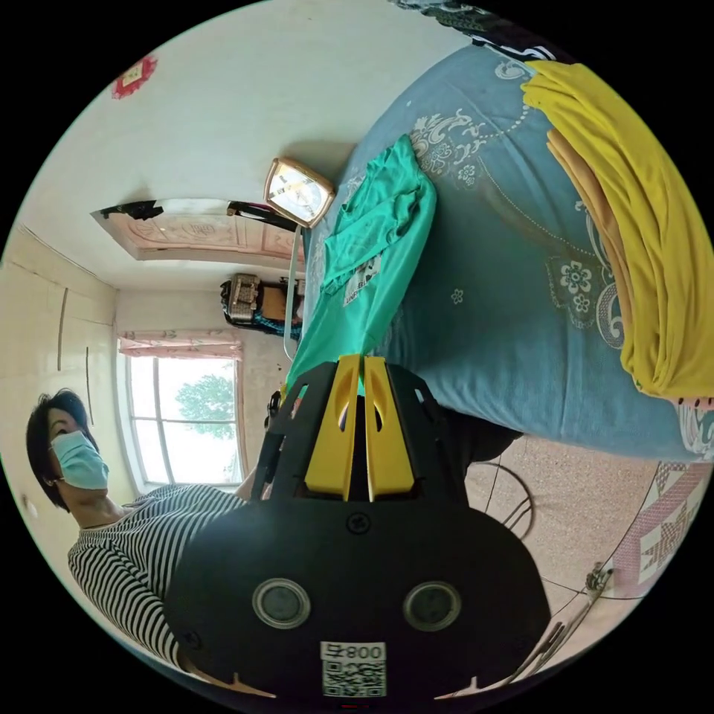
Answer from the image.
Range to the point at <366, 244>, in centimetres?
about 54.5 centimetres
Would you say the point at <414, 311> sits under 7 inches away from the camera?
no
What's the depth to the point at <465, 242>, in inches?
about 11.0 inches
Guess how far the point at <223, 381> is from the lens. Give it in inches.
about 116.8 inches
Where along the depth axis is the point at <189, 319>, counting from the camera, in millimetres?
about 2471 millimetres
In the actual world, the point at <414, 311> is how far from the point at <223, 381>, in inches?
about 137.9 inches
